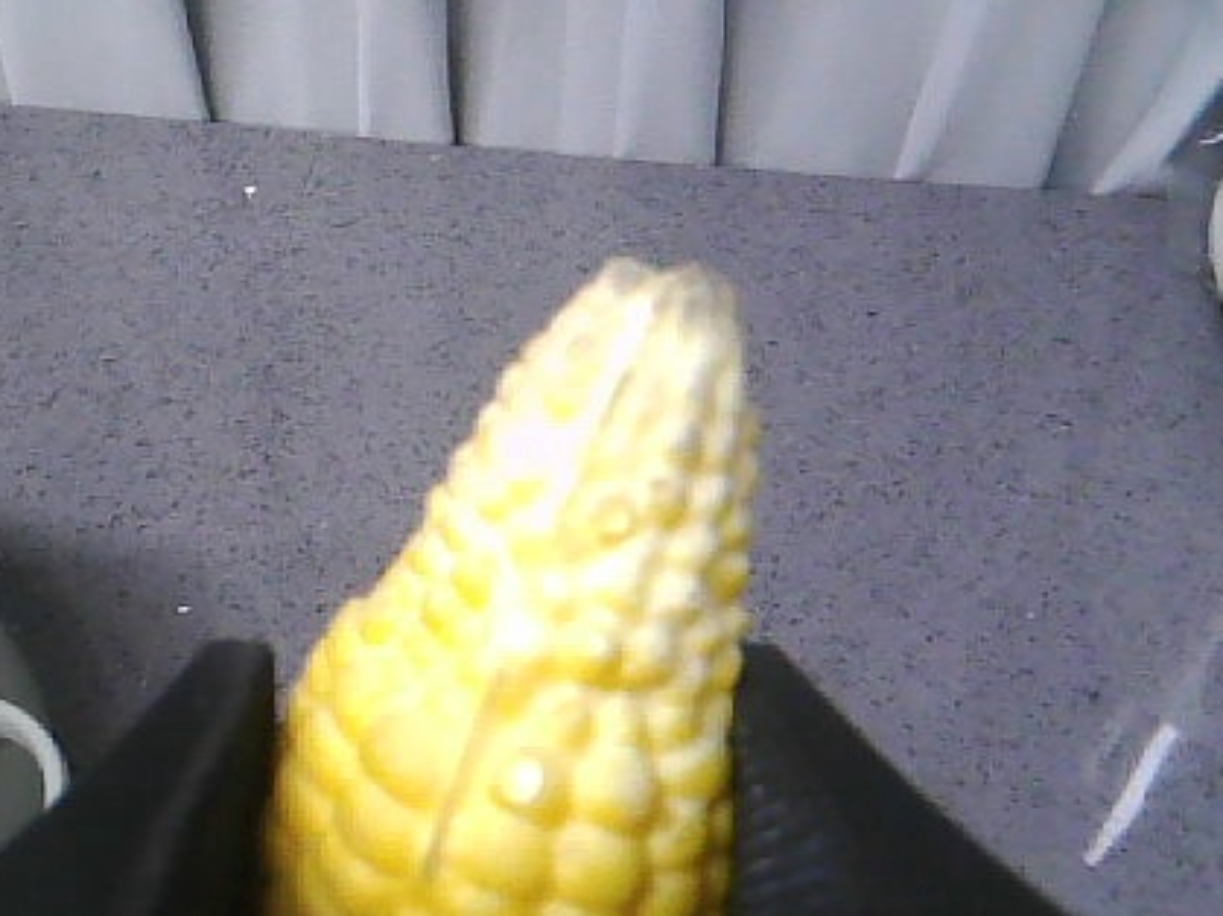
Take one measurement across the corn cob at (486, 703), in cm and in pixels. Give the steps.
Actual size ≈ 3.2 cm
Opposite edges: (300, 683), (726, 729)
Apparent size = √((726 − 300)² + (729 − 683)²) = 428 px
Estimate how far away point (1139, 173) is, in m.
0.672
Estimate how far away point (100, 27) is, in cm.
69.4
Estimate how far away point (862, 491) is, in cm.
57.2
